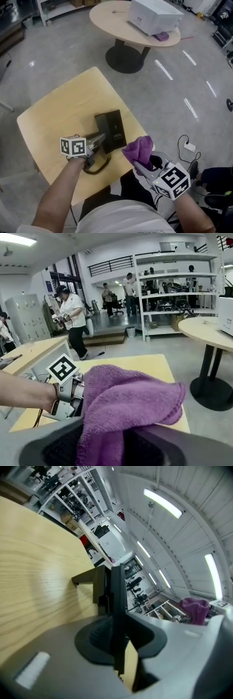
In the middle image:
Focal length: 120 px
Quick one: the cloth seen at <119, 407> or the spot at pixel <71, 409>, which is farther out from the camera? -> the spot at pixel <71, 409>
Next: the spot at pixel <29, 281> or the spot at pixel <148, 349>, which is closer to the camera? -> the spot at pixel <148, 349>
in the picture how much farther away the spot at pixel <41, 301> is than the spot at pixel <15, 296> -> 1.38 m
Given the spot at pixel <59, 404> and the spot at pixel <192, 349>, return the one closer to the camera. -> the spot at pixel <59, 404>
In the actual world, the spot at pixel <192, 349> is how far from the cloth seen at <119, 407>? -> 2.49 m
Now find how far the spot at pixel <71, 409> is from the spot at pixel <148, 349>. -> 2.22 m
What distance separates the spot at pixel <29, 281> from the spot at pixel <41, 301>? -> 0.80 m
